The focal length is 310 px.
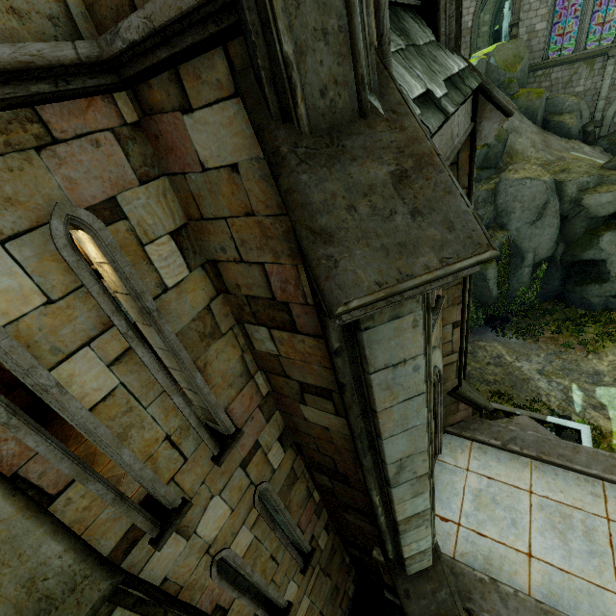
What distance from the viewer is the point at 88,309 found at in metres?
2.47

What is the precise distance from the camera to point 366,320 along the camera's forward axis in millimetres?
2119

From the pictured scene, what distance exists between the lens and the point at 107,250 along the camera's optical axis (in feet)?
8.29

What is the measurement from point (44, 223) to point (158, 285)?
0.96 metres

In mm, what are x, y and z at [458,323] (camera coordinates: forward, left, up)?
(6457, -3158, -333)

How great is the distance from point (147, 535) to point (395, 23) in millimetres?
5514

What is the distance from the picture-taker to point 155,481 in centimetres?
313

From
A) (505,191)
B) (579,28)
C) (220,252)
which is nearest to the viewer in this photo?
(220,252)

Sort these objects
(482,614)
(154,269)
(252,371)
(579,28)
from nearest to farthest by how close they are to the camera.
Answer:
(154,269)
(252,371)
(482,614)
(579,28)

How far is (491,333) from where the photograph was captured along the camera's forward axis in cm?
1911

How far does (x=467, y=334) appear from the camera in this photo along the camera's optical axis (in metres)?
9.56

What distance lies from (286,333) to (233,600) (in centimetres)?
417

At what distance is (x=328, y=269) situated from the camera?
5.04 feet

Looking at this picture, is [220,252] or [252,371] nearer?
[220,252]

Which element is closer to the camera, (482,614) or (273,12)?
(273,12)

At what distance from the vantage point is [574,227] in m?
17.2

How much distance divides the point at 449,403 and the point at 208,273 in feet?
23.2

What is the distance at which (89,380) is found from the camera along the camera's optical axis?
254cm

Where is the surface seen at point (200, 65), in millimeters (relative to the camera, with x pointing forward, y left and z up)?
(2072, 722, 1629)

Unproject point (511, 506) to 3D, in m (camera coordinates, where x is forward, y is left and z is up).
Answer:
(6.90, -4.56, -4.45)

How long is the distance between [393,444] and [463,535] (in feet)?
18.9

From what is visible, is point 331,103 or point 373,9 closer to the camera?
point 331,103

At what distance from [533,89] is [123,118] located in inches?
1197
